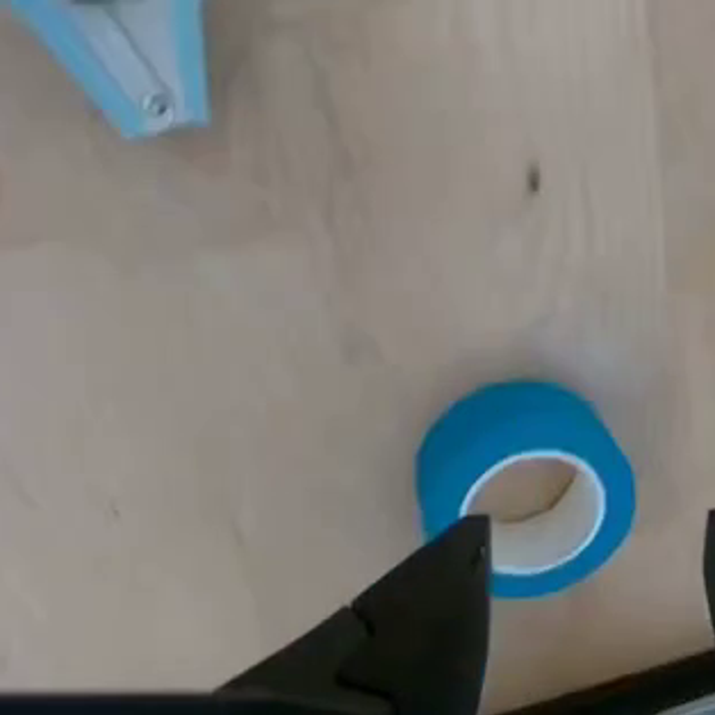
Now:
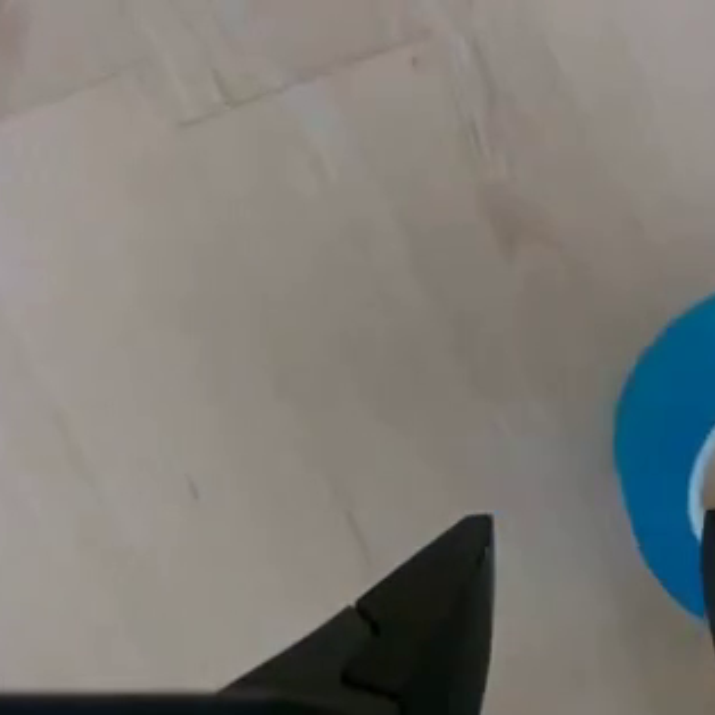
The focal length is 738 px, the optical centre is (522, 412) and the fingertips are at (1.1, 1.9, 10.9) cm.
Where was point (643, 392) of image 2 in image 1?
[431, 454]
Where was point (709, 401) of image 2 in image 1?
[478, 462]
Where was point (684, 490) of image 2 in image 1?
[457, 510]
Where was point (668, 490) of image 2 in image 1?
[448, 511]
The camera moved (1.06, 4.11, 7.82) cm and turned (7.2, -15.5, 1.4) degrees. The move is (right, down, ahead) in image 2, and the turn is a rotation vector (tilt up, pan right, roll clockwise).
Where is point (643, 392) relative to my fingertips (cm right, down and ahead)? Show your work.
In image 1: (431, 454)
Lens distortion: small
Corrected for the turn = (431, 454) rotated by (-7.2, 15.5, -1.4) degrees = (635, 549)
Disparity in y = 549 - 392 = 157 px
Pixels from centre = 549 - 412 = 137 px
Depth = (focal length × move down - pixels from centre × move ahead) / disparity = (738 × 4.11 - 137 × 7.82) / 157 = (3033.18 - 1071.34) / 157 = 1961.84 / 157 = 12.5 cm
Right of the camera = (x - centre x) × depth / focal length = (643 - 522) × 12.5 / 738 = 2.0 cm
Down from the camera = (y - centre y) × depth / focal length = (392 - 412) × 12.5 / 738 = -0.3 cm
From the fingertips = (right, down, depth) - fingertips = (2.0, -0.3, 12.5) - (1.1, 1.9, 10.9) = (0.9, -2.2, 1.6) cm
Would the fingertips close on that exact spot? no
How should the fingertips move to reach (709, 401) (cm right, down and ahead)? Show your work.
In image 1: (478, 462)
Lens distortion: small
Corrected for the turn = (478, 462) rotated by (-7.2, 15.5, -1.4) degrees = (684, 558)
Disparity in y = 558 - 401 = 157 px
Pixels from centre = 558 - 412 = 146 px
Depth = (focal length × move down - pixels from centre × move ahead) / disparity = (738 × 4.11 - 146 × 7.82) / 157 = (3033.18 - 1141.72) / 157 = 1891.46 / 157 = 12.0 cm
Right of the camera = (x - centre x) × depth / focal length = (709 - 522) × 12.0 / 738 = 3.0 cm
Down from the camera = (y - centre y) × depth / focal length = (401 - 412) × 12.0 / 738 = -0.2 cm
From the fingertips = (right, down, depth) - fingertips = (3.0, -0.2, 12.0) - (1.1, 1.9, 10.9) = (1.9, -2.1, 1.1) cm
Would the fingertips close on that exact spot? no
